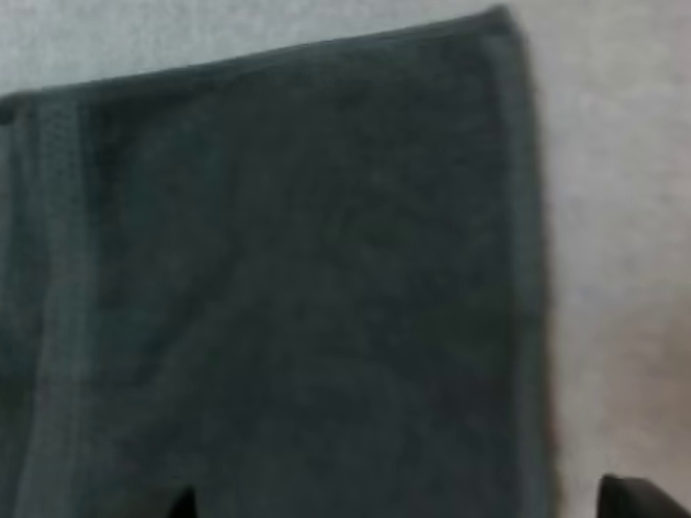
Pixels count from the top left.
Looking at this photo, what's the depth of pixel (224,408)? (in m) About 0.416 m
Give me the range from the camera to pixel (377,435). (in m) About 0.394 m
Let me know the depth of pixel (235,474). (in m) About 0.409 m
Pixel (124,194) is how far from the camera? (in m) About 0.452 m
